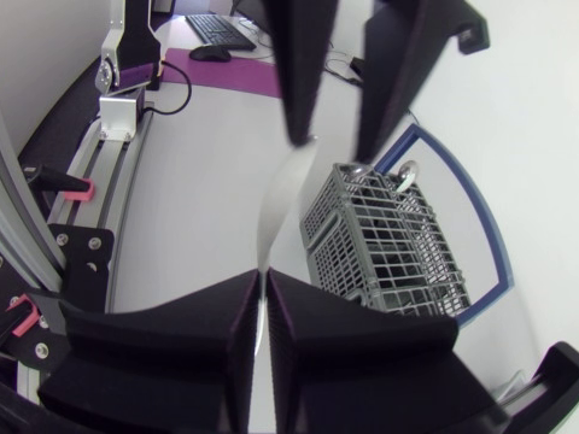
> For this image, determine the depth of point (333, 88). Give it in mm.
Looks like 719 mm.
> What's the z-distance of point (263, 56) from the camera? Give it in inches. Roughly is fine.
Looks like 27 in.
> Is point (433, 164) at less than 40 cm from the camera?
No.
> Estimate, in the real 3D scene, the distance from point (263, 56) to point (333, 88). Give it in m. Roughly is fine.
About 0.22 m.
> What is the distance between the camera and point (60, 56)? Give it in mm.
Estimated at 1361 mm.
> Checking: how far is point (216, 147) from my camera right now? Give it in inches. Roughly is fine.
Somewhere near 20 in.
